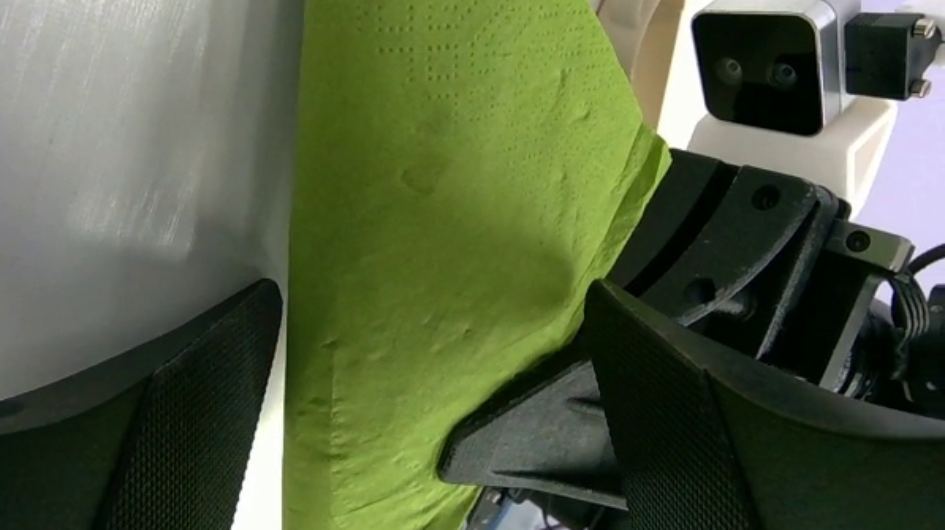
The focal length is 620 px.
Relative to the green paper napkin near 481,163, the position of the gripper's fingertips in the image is lower.
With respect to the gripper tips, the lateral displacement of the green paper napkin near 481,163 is 11 millimeters to the right.
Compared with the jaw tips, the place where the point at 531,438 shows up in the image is lower.
